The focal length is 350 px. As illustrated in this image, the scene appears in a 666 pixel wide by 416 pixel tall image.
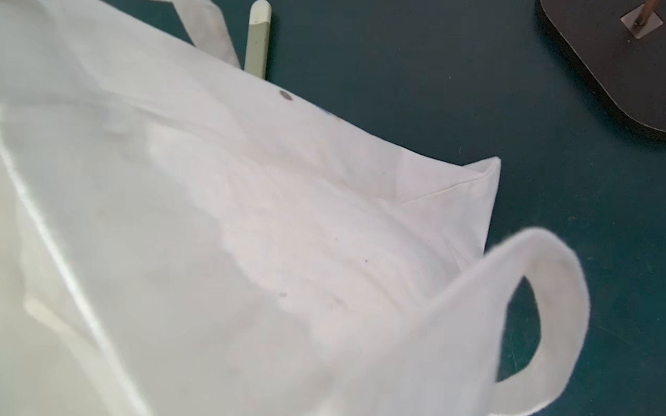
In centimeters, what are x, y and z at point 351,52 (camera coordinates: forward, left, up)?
(42.7, -2.5, 17.3)

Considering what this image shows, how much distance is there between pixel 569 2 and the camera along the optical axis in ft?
1.09

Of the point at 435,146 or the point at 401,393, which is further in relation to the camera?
the point at 435,146

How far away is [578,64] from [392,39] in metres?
0.20

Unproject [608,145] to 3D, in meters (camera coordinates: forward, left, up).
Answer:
(0.309, -0.259, 0.055)

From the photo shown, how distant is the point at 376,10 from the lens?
0.43 m

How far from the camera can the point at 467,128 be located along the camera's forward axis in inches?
14.12

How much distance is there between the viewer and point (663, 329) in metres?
0.27

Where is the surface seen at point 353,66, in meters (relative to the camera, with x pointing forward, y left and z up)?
(0.422, -0.027, 0.156)

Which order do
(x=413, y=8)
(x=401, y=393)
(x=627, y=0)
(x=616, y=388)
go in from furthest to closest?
(x=413, y=8)
(x=627, y=0)
(x=616, y=388)
(x=401, y=393)

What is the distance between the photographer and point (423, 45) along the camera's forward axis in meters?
0.40

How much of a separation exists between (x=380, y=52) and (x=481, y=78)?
0.12 metres

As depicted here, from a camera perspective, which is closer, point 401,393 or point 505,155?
point 401,393

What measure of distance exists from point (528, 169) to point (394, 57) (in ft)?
0.62

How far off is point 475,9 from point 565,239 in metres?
0.25

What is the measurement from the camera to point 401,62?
0.40 m

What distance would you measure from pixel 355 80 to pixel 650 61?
0.29 metres

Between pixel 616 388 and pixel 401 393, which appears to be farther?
pixel 616 388

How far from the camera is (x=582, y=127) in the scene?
32.0 cm

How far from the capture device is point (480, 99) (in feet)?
1.18

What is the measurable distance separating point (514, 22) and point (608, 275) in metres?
0.26

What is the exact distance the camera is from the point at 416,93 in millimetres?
386

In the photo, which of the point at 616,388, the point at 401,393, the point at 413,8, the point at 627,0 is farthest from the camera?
the point at 413,8
